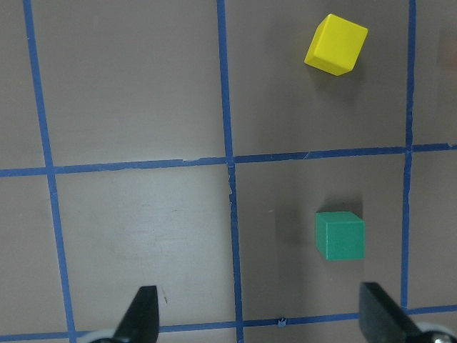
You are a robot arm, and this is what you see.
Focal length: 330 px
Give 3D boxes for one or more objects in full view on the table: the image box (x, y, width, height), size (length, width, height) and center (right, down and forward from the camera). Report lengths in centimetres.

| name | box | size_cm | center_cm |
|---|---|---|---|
| yellow cube | [304, 14, 64, 62] | [5.5, 5.4, 4.8] | [12.5, -15.0, 40.3] |
| green cube | [316, 212, 49, 48] | [5.2, 5.1, 5.2] | [14.2, 8.1, 43.6] |

